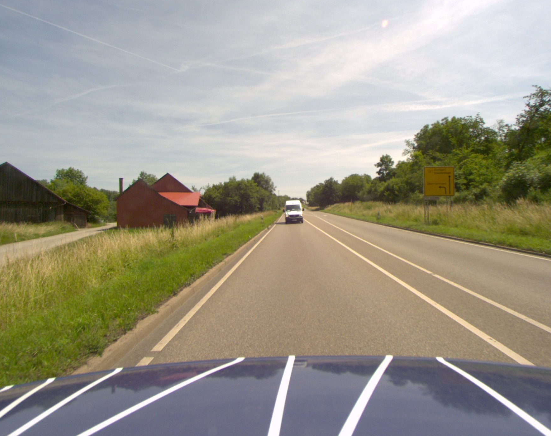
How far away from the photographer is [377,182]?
226ft

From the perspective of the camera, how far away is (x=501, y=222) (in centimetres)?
1361

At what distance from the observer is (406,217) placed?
2552cm

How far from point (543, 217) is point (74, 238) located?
34205 mm

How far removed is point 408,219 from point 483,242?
43.3 feet

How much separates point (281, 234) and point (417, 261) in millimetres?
11358

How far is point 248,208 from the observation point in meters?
56.8

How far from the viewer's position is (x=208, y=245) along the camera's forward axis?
1232 cm

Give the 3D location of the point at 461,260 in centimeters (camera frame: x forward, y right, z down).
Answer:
(829, 559, 126)

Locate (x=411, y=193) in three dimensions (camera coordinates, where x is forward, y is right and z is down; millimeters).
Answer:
(45962, 22511, -4080)

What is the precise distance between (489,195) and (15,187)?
56343 mm

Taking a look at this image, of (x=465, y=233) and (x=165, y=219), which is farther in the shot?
(x=165, y=219)

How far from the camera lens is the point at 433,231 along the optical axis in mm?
15228

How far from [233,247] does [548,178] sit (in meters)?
26.6

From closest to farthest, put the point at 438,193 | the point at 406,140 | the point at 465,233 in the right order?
the point at 465,233 → the point at 438,193 → the point at 406,140

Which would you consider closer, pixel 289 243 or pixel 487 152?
pixel 289 243

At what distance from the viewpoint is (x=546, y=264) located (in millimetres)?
7297

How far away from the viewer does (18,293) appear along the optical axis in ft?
18.2

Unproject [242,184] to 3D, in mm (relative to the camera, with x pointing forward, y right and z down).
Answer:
(56893, -6301, -6654)

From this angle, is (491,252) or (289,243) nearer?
(491,252)

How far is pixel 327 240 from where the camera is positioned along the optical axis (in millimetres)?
14779

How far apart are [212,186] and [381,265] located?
65253 mm

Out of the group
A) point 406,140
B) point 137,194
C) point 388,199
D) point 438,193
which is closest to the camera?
point 438,193
